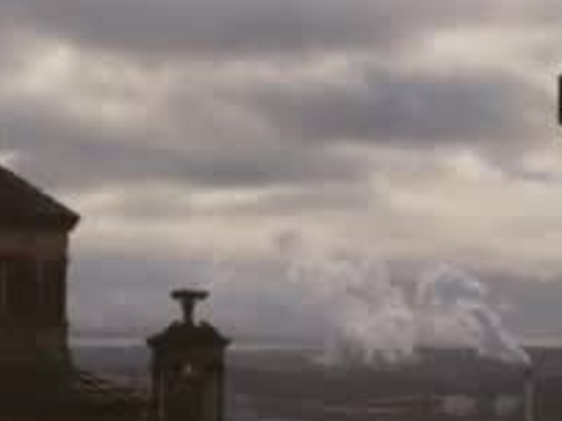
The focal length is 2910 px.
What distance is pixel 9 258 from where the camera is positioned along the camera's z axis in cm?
5240

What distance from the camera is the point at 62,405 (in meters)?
50.2

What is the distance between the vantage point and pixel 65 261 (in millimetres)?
52817

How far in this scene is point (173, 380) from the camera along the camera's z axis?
122 ft

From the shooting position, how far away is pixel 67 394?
5061 cm

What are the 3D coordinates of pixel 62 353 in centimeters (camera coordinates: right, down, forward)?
(-393, 256, 5226)

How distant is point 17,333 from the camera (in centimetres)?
5203

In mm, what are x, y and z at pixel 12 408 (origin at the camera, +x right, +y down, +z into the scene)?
(-4641, 3421, 50224)

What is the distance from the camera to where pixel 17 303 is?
171ft

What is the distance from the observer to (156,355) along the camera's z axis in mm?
37181

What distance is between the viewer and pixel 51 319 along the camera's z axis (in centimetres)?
5235

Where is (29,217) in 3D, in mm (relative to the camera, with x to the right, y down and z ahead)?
(-4481, 123, 51685)
